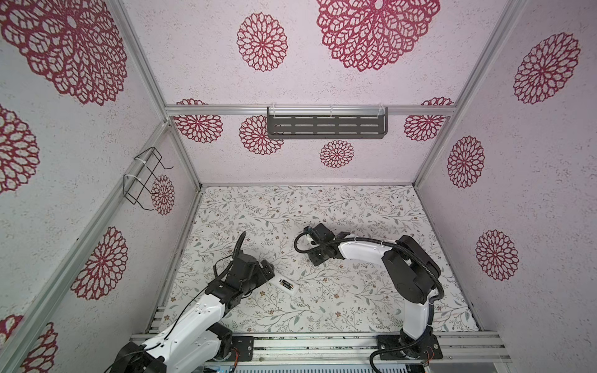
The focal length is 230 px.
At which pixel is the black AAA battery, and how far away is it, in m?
(286, 284), 0.877 m
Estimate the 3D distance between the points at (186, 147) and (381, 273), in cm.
103.1
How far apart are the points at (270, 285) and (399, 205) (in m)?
0.732
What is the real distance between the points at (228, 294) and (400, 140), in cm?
98.1
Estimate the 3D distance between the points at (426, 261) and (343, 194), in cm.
70.2
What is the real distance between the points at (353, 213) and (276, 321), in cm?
59.0
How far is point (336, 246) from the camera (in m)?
0.690
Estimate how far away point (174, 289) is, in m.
0.883
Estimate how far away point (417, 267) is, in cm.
53.0
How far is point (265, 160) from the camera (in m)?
1.165
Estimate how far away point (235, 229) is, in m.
1.059
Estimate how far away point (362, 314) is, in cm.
82.6
